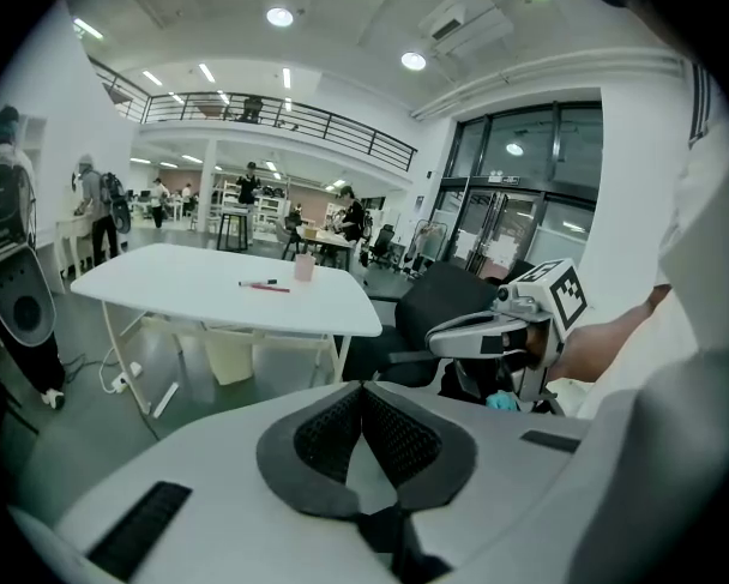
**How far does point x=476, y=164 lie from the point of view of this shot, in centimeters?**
about 320.5 centimeters

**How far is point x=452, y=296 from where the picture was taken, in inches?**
about 35.4 inches

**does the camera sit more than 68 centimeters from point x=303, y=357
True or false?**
true

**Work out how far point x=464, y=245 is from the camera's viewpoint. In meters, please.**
about 3.504 meters

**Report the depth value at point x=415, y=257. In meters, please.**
about 4.491 meters

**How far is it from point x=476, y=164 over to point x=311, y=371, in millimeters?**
about 4910 millimeters

